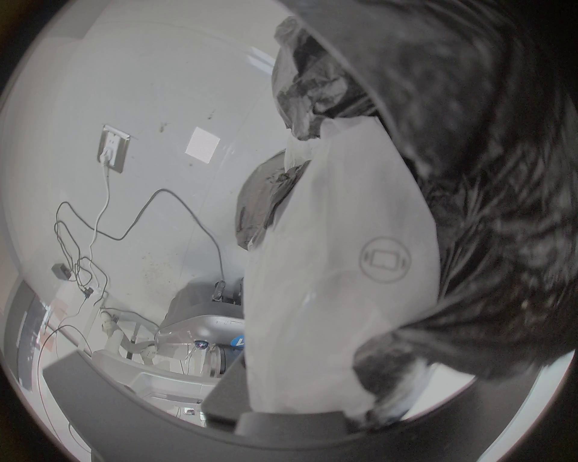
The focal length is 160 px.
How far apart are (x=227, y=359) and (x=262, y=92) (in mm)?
706

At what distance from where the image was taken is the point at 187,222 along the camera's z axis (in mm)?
436

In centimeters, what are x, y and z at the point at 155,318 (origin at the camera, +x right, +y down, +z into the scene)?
(-82.3, 54.5, 69.7)

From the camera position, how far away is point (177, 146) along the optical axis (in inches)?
12.38

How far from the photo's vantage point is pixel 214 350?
36.5 cm

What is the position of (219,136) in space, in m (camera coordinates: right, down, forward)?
(-0.171, -0.234, 0.329)

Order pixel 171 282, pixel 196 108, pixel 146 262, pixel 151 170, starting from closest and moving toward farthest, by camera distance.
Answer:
1. pixel 196 108
2. pixel 151 170
3. pixel 146 262
4. pixel 171 282

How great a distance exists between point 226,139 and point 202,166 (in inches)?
3.78

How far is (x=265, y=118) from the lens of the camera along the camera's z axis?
1.073 feet

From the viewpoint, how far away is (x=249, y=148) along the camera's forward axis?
0.36 metres

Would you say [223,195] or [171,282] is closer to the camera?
[223,195]

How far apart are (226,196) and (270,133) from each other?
209mm

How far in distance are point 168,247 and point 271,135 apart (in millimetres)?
500

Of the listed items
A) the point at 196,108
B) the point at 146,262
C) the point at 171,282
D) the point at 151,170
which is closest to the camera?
the point at 196,108

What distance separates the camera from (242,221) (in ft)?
0.80

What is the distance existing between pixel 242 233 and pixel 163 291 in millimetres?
667

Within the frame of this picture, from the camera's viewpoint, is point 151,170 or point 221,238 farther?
point 221,238

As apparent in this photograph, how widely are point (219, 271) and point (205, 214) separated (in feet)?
0.82

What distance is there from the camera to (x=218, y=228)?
472 mm

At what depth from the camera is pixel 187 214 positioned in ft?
1.38

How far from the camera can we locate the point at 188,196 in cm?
39.4

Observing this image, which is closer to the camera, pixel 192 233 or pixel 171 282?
pixel 192 233

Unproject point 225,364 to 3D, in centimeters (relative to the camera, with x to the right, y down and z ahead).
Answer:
(-17.2, 36.4, 32.4)
